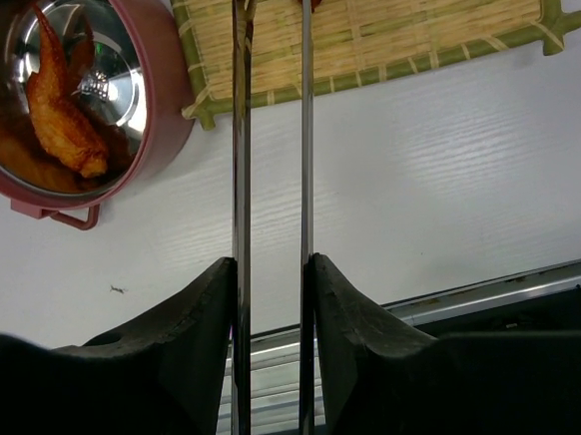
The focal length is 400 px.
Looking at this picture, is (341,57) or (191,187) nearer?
(341,57)

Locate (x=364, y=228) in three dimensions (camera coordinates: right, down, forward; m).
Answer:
(0.053, 0.008, 0.281)

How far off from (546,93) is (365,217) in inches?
5.19

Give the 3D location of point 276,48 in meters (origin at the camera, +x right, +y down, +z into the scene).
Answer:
(-0.009, -0.103, 0.239)

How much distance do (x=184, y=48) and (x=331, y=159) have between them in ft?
0.383

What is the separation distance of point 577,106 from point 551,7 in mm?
65

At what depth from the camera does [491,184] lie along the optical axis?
0.256m

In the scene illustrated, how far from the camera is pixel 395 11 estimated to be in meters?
0.223

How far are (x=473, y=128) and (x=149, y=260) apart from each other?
25.8 centimetres

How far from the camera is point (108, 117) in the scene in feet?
0.897

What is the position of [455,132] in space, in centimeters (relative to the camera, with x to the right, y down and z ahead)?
(10.4, -5.4, 24.8)

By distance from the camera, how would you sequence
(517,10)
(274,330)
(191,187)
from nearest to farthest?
(517,10), (191,187), (274,330)

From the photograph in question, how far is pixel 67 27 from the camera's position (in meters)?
0.252

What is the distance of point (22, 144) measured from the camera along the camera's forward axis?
26.7cm

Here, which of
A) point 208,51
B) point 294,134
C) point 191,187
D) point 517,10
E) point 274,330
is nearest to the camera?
point 517,10

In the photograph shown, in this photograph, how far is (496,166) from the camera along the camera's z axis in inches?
9.92

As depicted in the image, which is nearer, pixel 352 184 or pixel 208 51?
pixel 208 51

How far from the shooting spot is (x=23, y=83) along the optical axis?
10.38 inches

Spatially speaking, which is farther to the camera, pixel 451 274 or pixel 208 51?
pixel 451 274

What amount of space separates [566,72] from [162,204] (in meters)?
0.279

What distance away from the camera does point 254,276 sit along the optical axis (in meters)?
0.311

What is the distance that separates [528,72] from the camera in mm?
230

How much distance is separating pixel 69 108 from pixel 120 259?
0.410 ft
